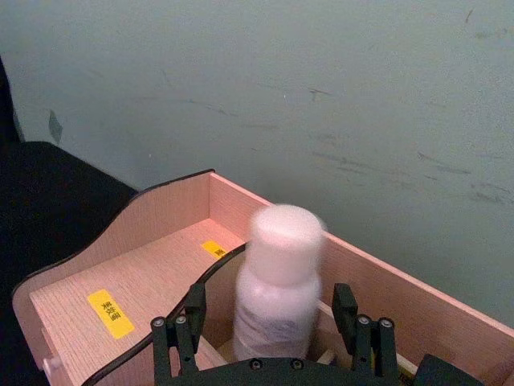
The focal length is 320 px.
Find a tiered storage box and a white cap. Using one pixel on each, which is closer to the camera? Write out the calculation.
Tiered storage box: at (144, 281), depth ≈ 25.6 cm
White cap: at (277, 281), depth ≈ 14.4 cm
Depths: 14.4 < 25.6
Closer: white cap
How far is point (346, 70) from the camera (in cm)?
27.9
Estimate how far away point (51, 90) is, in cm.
65.0
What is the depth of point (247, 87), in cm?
35.0
